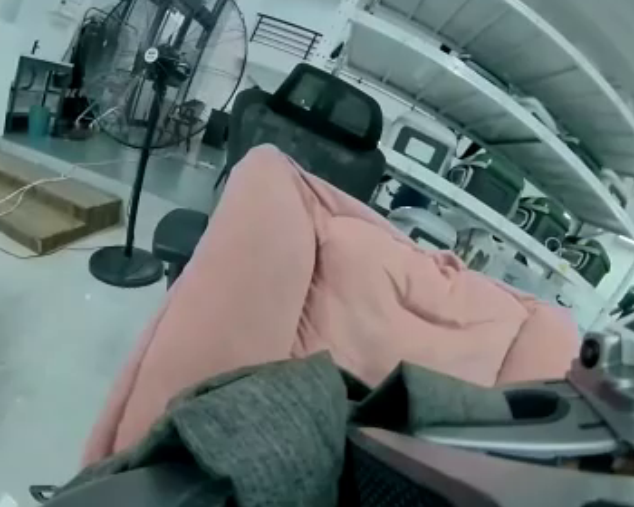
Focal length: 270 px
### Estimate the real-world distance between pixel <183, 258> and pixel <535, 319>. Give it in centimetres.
59.5 centimetres.

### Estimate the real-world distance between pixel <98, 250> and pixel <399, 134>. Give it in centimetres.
173.4 centimetres.

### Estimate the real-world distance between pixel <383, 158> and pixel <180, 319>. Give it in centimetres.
89.2 centimetres.

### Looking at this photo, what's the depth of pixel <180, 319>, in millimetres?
208 millimetres.

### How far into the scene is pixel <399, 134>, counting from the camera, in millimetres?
1177 millimetres.

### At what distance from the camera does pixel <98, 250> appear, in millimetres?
1395 millimetres.

